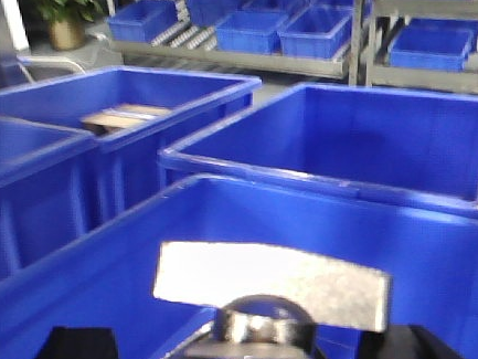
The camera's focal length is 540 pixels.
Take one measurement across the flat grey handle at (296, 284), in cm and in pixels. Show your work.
Physical span ≈ 5.0 cm
Edges: (157, 263), (388, 298)
Span in pixels = √((388 - 157)² + (298 - 263)²) = 234 px
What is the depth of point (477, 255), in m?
0.46
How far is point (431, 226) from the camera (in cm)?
47.6
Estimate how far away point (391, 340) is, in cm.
10.8
